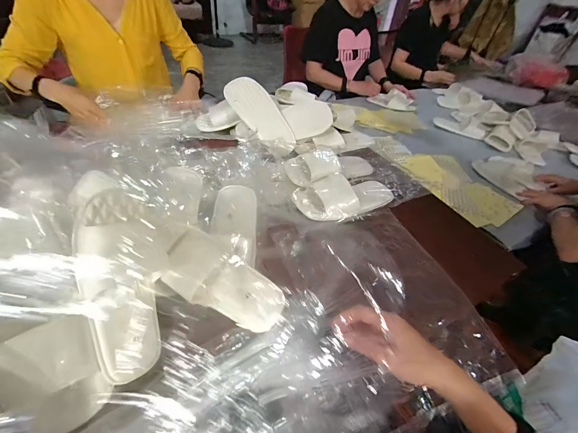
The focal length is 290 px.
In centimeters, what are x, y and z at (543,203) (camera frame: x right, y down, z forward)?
(81.4, -4.2, 93.0)

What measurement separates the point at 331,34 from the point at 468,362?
5.250ft

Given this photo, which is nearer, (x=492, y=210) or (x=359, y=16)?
(x=492, y=210)

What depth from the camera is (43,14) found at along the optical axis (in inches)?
33.43

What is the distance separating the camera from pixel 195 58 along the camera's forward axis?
3.643 ft

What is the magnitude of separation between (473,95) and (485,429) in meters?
1.770

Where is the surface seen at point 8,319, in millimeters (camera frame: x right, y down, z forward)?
(-296, 109, 307)

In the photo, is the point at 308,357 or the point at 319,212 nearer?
the point at 308,357

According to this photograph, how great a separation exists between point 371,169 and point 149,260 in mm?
599

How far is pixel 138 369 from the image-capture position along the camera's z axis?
39.8cm

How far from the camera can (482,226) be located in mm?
878

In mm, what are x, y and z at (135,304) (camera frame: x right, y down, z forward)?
(-217, 124, 409)

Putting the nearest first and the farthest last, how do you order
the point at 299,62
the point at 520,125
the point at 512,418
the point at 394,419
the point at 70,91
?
the point at 512,418 → the point at 394,419 → the point at 70,91 → the point at 520,125 → the point at 299,62

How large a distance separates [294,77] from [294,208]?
4.886 feet

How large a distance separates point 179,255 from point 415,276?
438mm

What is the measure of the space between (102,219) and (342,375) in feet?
1.306

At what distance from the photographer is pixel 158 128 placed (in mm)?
797

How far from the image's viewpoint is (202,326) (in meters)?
0.448

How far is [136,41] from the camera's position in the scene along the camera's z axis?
0.958m

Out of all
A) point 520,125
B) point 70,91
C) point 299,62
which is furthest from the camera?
point 299,62

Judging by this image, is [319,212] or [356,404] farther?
[319,212]

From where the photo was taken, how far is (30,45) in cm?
87.0

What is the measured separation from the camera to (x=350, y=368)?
43.3 cm
